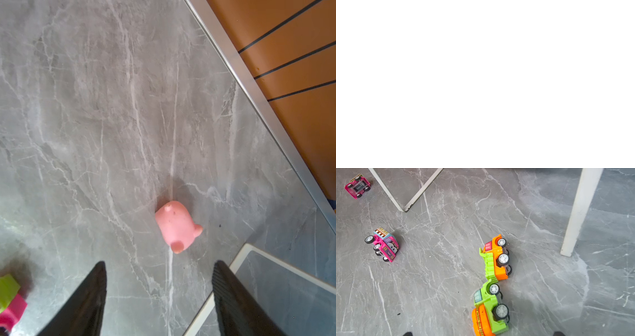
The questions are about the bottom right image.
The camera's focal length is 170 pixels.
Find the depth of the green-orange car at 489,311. The camera is 6.4 in from the green-orange car at 489,311.
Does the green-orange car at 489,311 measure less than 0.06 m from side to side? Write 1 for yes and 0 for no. 1
